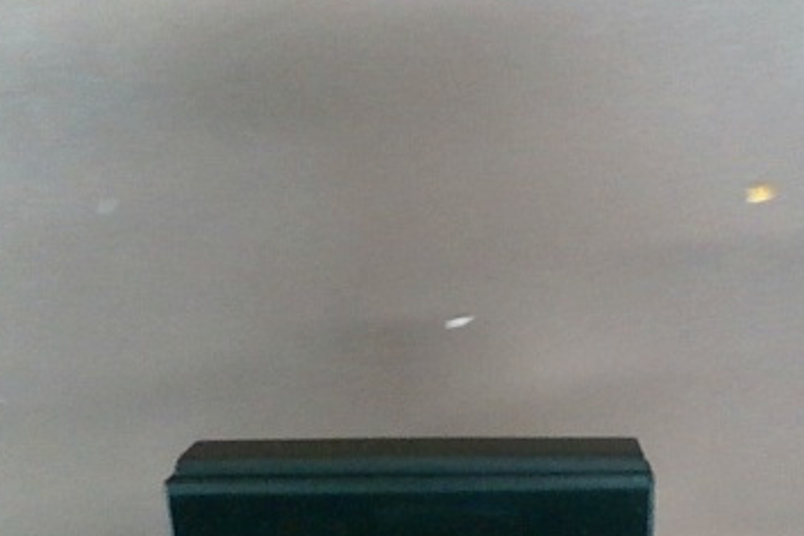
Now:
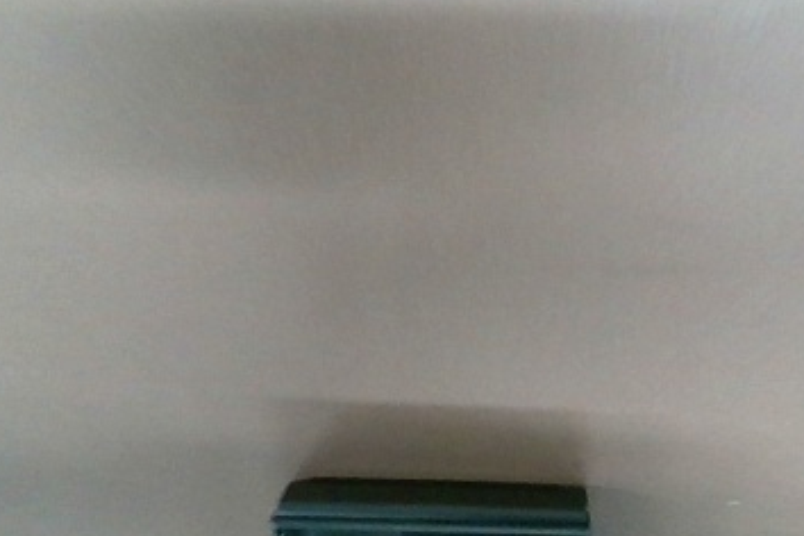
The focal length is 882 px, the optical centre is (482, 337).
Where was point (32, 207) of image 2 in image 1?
out of view
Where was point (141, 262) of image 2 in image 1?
out of view
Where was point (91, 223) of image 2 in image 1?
out of view
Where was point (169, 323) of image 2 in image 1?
out of view
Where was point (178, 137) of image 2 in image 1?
out of view
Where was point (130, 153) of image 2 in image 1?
out of view
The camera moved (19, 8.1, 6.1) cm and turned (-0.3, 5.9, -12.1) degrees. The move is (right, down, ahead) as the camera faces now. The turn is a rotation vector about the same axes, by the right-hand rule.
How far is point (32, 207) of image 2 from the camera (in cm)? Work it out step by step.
Match in image 1: out of view, so can't triangulate
Estimated depth ~ 19.2 cm
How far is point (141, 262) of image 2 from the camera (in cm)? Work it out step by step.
Match in image 1: out of view, so can't triangulate
Estimated depth ~ 19.5 cm
